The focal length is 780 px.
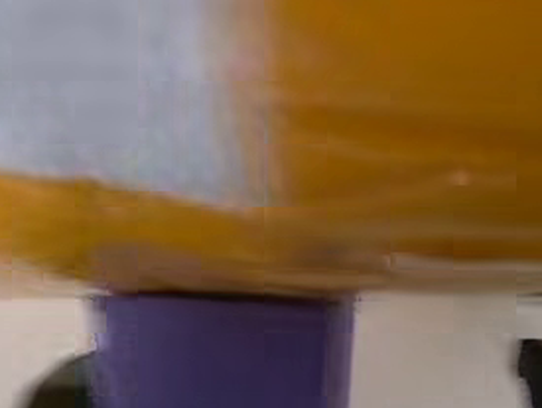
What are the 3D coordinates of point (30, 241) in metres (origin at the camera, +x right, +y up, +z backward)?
(-0.020, -0.003, -0.066)

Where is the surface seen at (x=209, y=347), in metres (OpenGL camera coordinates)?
(-0.006, -0.014, -0.072)

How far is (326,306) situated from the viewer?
0.073 m

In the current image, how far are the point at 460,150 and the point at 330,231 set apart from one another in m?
0.012

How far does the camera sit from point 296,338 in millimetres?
72

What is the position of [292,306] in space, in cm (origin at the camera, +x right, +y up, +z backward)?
(0.2, -1.0, -7.2)

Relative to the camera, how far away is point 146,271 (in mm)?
67

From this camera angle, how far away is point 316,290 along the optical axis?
0.070 metres

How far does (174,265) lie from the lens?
0.067 meters

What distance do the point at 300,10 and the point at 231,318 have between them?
0.029m

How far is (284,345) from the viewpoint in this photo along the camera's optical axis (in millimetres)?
72

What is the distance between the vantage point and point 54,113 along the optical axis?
60mm

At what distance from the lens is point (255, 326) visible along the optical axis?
0.072m

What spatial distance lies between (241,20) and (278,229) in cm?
1.6

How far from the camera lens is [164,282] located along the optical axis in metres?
0.069
